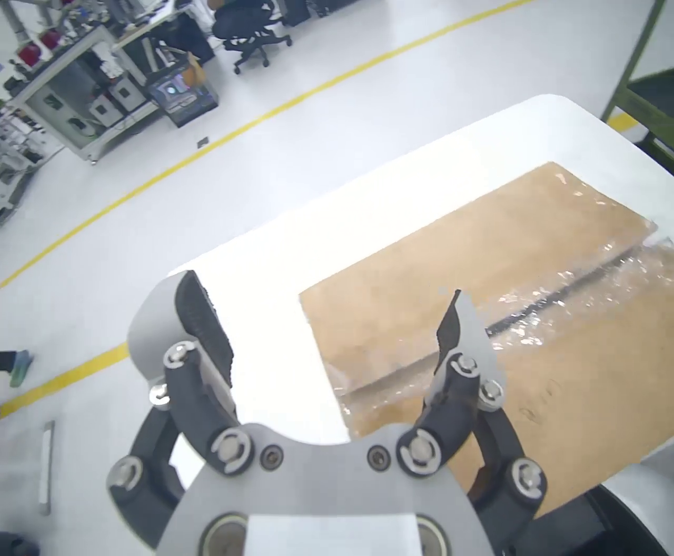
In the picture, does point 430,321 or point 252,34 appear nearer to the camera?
point 430,321

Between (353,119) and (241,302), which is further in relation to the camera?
(353,119)

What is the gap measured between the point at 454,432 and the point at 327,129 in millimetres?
1915

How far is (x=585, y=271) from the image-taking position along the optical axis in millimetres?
196

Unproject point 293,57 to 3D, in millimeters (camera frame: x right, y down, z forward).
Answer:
(-327, -2087, 2255)

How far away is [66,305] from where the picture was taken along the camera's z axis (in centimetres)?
169.9

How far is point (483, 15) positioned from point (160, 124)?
120.68 inches

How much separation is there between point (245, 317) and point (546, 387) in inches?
17.45

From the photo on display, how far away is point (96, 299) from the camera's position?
162.1 centimetres

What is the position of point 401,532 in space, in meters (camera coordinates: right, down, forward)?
(0.015, 0.053, 0.049)

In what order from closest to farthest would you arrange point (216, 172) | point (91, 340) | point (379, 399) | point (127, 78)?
point (379, 399)
point (91, 340)
point (216, 172)
point (127, 78)

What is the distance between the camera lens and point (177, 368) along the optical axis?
76mm

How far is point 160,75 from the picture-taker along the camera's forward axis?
2.024 metres

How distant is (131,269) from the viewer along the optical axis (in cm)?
163.7

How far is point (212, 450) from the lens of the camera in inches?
2.40

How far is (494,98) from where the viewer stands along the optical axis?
1.368m

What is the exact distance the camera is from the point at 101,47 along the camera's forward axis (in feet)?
7.496

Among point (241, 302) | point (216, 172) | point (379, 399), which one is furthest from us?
point (216, 172)

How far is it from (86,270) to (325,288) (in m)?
2.376

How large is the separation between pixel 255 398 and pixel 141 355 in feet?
1.226

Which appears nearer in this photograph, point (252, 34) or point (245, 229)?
point (245, 229)

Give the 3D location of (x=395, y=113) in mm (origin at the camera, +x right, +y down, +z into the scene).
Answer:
(421, -1042, 1538)

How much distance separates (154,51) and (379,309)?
3.142 meters
